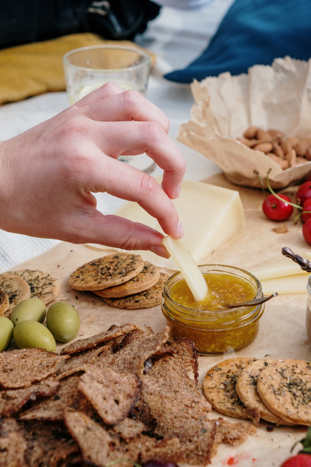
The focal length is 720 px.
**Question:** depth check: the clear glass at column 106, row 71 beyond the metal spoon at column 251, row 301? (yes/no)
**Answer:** Yes.

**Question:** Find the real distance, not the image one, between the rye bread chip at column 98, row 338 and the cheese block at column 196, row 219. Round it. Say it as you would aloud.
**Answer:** Seventeen centimetres.

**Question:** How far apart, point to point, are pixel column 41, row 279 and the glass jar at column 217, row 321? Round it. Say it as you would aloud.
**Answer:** Fifteen centimetres.

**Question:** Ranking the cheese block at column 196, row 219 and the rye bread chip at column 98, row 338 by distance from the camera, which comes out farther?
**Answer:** The cheese block.

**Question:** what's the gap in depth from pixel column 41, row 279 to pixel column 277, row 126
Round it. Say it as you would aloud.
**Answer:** Eighteen centimetres.

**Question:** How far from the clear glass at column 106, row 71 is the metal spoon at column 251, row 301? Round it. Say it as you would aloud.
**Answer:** Thirty centimetres.

